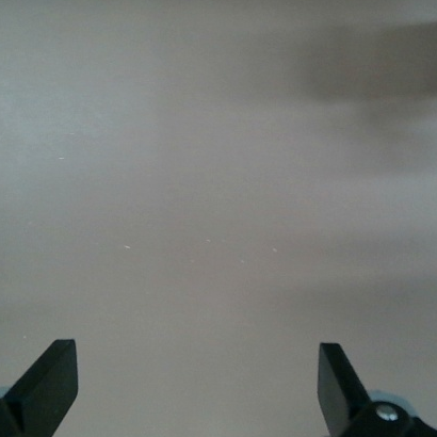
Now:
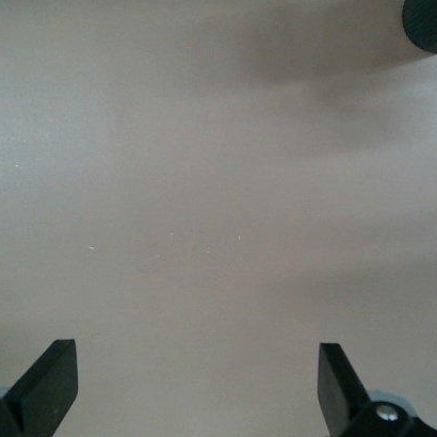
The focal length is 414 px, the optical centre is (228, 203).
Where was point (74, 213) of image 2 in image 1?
[112, 210]
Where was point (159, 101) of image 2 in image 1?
[208, 108]
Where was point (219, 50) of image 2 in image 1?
[272, 63]
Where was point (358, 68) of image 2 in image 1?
[407, 94]
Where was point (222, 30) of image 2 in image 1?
[277, 43]
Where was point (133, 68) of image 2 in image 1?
[187, 73]
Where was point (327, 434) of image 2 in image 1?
on the gripper
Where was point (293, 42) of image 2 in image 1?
[346, 62]
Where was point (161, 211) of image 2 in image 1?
[199, 216]
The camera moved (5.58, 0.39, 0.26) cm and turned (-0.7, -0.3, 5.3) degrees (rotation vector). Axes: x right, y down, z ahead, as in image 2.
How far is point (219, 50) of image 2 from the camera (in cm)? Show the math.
In image 1: (272, 63)
Lens distortion: small
With the camera's turn undone = (272, 63) rotated by (0.7, 0.3, -5.3) degrees = (261, 54)
Parallax in x = 261 - 219 = 42 px
Pixels from centre = 261 - 228 = 33 px
Depth = (focal length * move right - pixels from centre * move ahead) / parallax = (414 * 5.58 - 33 * 0.26) / 42 = (2310.12 - 8.58) / 42 = 2301.54 / 42 = 54.8 cm
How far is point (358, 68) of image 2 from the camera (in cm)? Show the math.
In image 1: (407, 94)
Lens distortion: small
With the camera's turn undone = (407, 94) rotated by (0.7, 0.3, -5.3) degrees = (399, 72)
Parallax in x = 399 - 358 = 41 px
Pixels from centre = 399 - 228 = 171 px
Depth = (focal length * move right - pixels from centre * move ahead) / parallax = (414 * 5.58 - 171 * 0.26) / 41 = (2310.12 - 44.46) / 41 = 2265.66 / 41 = 55.3 cm
